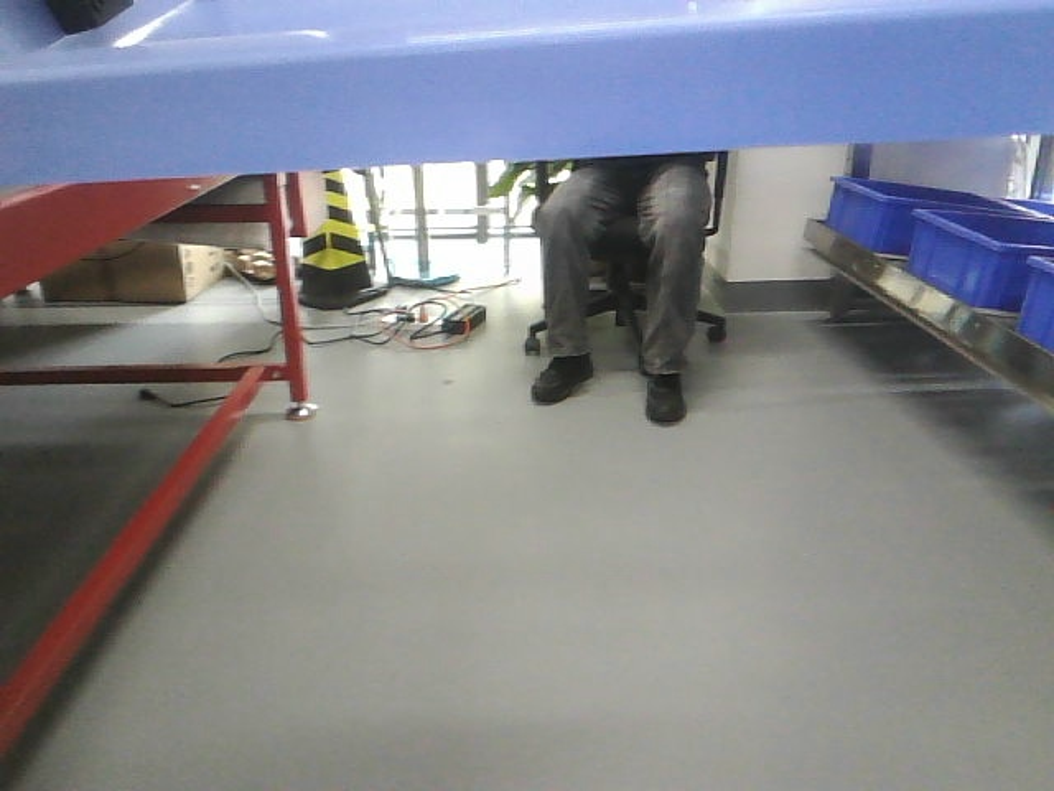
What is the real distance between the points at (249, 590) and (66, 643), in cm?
35.4
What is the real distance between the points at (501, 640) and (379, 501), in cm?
50.7
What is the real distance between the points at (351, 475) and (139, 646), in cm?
62.3
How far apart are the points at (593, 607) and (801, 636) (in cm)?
35.6
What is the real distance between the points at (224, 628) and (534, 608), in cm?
54.9
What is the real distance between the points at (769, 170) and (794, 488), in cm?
134.5
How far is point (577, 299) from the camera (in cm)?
223.3
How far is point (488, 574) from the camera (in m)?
1.553
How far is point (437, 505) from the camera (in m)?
1.846
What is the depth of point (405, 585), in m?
1.531
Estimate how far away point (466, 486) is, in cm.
189.3
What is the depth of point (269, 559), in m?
1.617
